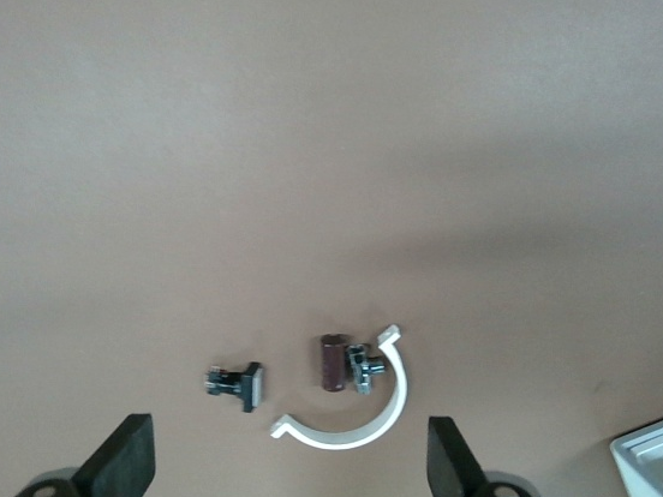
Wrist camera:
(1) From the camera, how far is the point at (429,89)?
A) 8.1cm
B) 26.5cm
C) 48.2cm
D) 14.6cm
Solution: C) 48.2cm
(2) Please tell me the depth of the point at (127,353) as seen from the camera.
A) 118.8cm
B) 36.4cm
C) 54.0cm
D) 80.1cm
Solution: C) 54.0cm
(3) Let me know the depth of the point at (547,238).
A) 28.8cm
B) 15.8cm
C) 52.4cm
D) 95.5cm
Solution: C) 52.4cm
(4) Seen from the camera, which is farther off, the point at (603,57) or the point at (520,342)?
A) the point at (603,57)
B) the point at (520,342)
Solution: B) the point at (520,342)
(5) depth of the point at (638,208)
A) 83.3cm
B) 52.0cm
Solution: B) 52.0cm
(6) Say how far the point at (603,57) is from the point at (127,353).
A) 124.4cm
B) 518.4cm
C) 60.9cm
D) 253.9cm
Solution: C) 60.9cm
